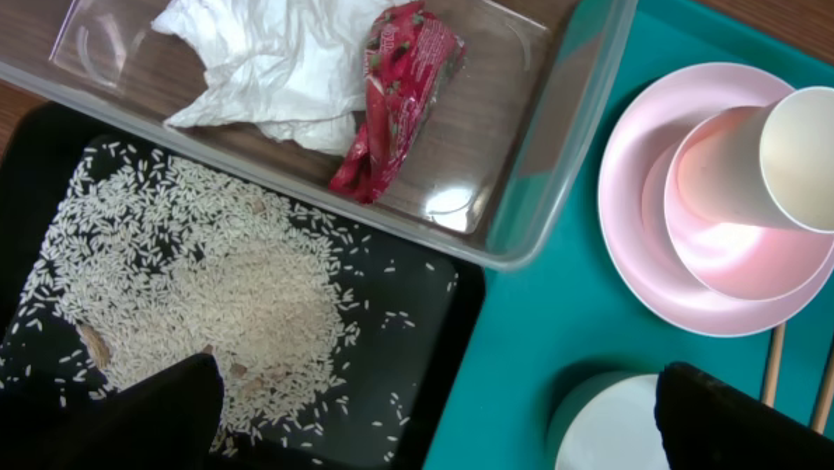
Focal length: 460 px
Prompt: Sideways and up-down adjustment to point the claw at the red wrapper near <400, 98>?
1. 22 mm to the right, 22 mm up
2. 22 mm to the left, 22 mm down
3. 22 mm to the left, 22 mm up
4. 22 mm to the right, 22 mm down
Response: 3.

Prompt: Sideways move to line up with the black tray near <426, 314>, please.
Response: 9 mm to the left

Prompt: In the direction the gripper is pointing, how far off is the red wrapper near <400, 98>?
1. 92 mm
2. 47 mm
3. 355 mm
4. 180 mm
Response: 4.

Prompt: Tell me whether the crumpled white napkin near <293, 49> sits left of the fingers.
1. Yes
2. No
Response: 1.

Prompt: What's the image-vertical offset of the crumpled white napkin near <293, 49> from the gripper's line in the wrist camera?
1. 45 mm down
2. 45 mm up
Response: 2.

Prompt: Ignoring left-right and up-down, how far ahead of the fingers along the gripper's pointing direction is the white cup near <798, 162>?
1. 110 mm
2. 179 mm
3. 290 mm
Response: 2.

Prompt: State the distance between the gripper fingertips and the pink plate near <651, 232>.
1. 260 mm
2. 162 mm
Response: 1.

Prompt: gripper pushed 300 mm where it points... still short of the black tray near <426, 314>?
1. No
2. Yes
Response: 1.

